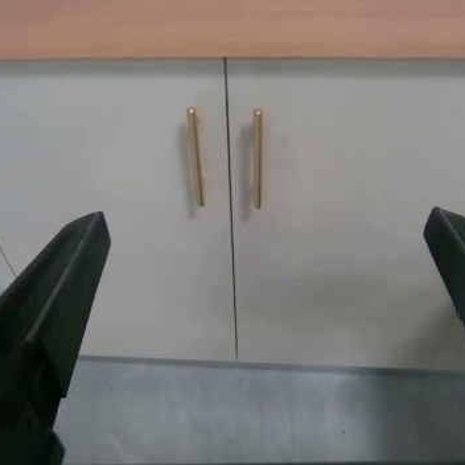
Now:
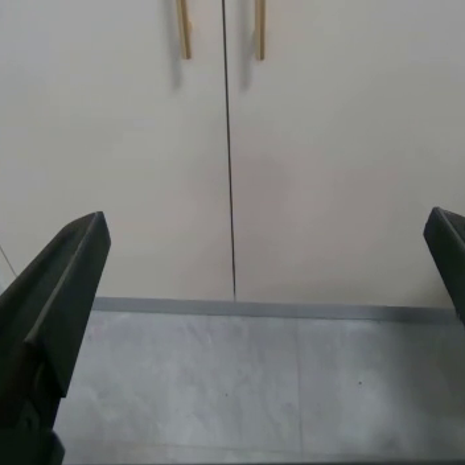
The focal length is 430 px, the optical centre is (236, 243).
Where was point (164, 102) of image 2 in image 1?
[181, 226]
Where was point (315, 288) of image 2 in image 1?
[305, 353]
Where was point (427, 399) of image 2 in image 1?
[400, 447]
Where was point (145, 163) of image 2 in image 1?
[165, 265]
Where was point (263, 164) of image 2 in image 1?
[261, 268]
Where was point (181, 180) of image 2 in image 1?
[194, 277]
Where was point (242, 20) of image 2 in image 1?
[244, 177]
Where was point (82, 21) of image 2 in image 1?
[119, 175]
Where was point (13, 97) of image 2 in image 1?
[60, 220]
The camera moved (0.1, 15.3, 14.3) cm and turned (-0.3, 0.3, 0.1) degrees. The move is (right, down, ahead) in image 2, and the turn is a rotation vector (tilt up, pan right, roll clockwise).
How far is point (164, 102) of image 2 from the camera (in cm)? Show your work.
Match in image 1: (181, 226)
Lens distortion: small
Corrected for the turn = (181, 226) rotated by (0.3, -0.3, -0.1) degrees = (179, 224)
Disparity in y = 224 - 102 = 122 px
Pixels from centre = 224 - 243 = -19 px
Depth = (focal length * move down - pixels from centre * move ahead) / disparity = (430 * 15.3 - (-19) * 14.3) / 122 = (6579 - (-271.7)) / 122 = 6850.7 / 122 = 56.2 cm
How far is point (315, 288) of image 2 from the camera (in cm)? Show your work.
Match in image 1: (305, 353)
Lens distortion: small
Corrected for the turn = (305, 353) rotated by (0.3, -0.3, -0.1) degrees = (303, 350)
Disparity in y = 350 - 288 = 62 px
Pixels from centre = 350 - 243 = 107 px
Depth = (focal length * move down - pixels from centre * move ahead) / disparity = (430 * 15.3 - 107 * 14.3) / 62 = (6579 - 1530.1) / 62 = 5048.9 / 62 = 81.4 cm
